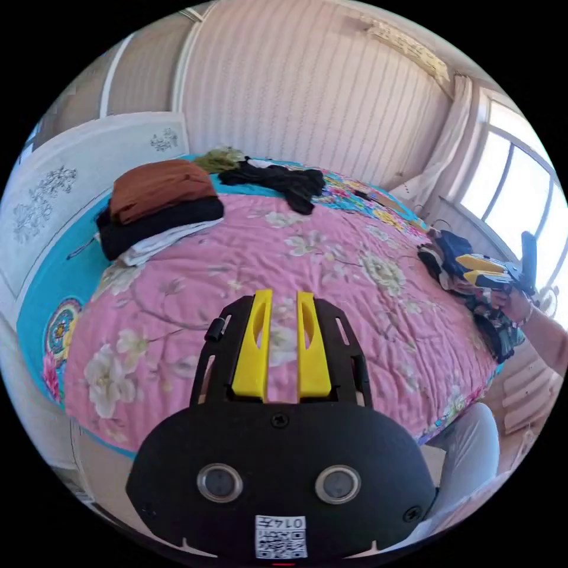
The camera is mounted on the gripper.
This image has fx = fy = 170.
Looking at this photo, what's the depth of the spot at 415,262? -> 52.0 cm.
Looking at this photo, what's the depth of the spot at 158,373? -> 16.7 cm.
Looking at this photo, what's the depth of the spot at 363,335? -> 28.7 cm.
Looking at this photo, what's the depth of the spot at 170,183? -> 25.7 cm.
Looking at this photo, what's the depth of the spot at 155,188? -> 23.6 cm.
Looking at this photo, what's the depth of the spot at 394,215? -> 87.1 cm.
